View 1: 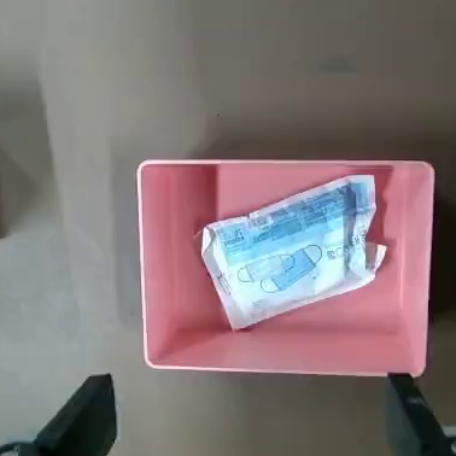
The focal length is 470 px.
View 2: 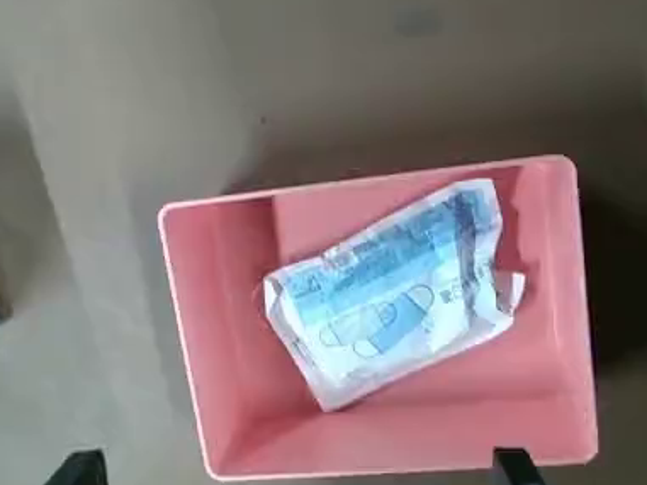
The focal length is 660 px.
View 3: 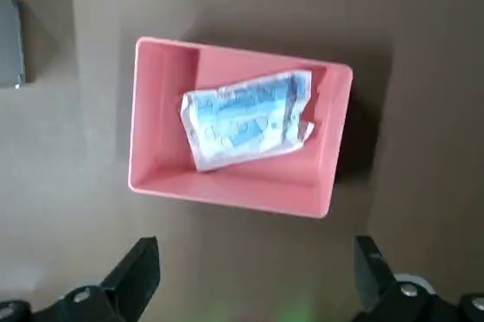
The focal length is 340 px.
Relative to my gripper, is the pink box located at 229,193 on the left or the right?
Left.

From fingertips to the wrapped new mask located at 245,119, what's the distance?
16.9 in.

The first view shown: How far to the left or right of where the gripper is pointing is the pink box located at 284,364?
0.5 in right.

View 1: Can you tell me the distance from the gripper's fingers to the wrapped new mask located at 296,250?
17.0 in.

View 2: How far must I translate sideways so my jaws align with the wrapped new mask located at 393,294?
2.1 in right.

